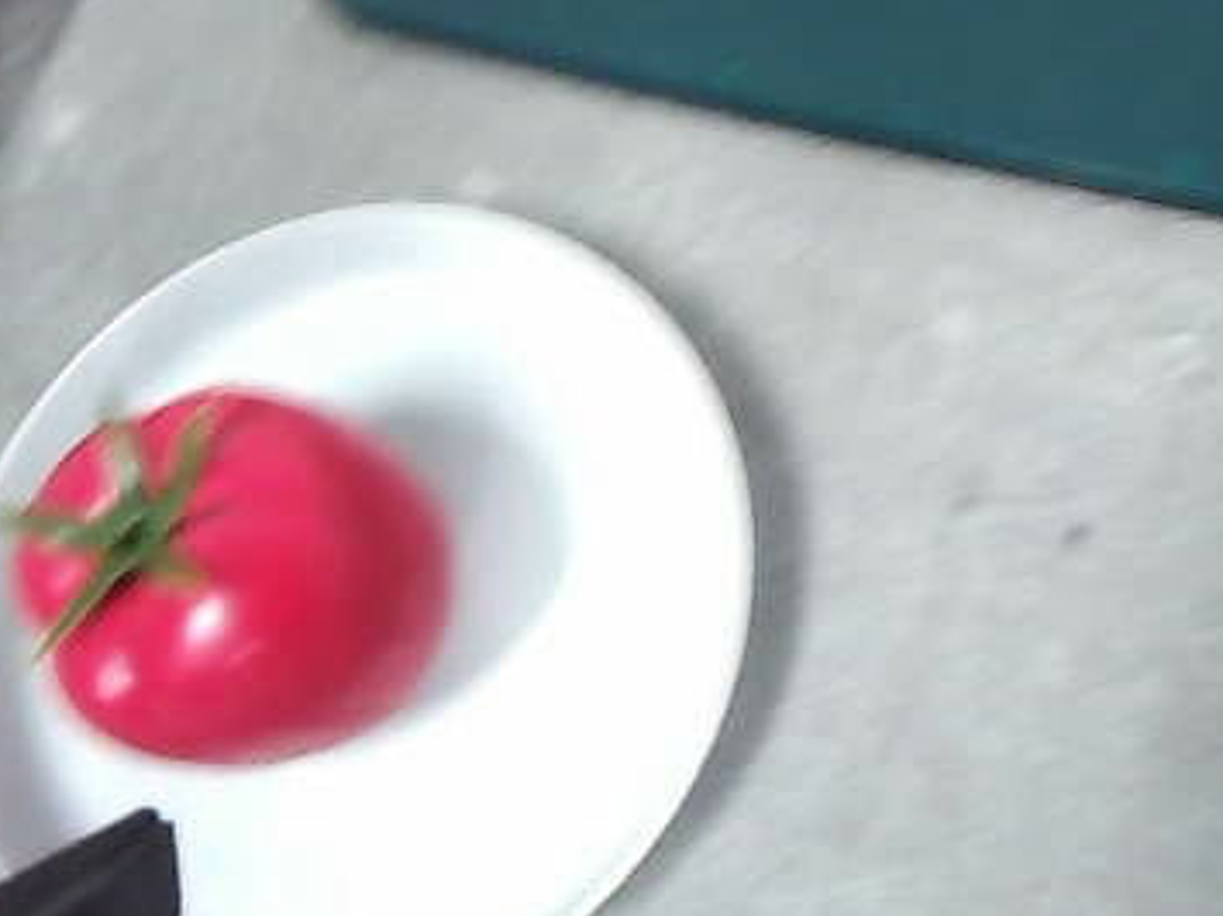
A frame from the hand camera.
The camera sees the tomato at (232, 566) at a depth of 11.3 in.
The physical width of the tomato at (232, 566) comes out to 3.0 in.
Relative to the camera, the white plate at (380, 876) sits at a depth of 12.8 in.
